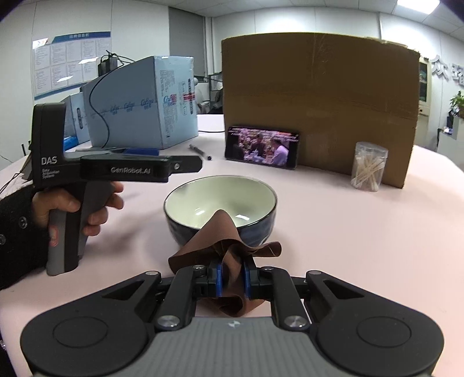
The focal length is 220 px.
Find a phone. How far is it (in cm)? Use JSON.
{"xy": [247, 144], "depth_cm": 45.4}
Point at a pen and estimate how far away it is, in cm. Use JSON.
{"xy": [192, 147], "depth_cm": 57.3}
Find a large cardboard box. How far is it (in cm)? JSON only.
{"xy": [342, 90], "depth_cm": 32.1}
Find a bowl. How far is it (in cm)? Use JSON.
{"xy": [248, 200], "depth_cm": 26.4}
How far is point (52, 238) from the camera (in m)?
0.173
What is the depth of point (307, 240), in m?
0.240
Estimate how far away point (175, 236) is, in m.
0.180
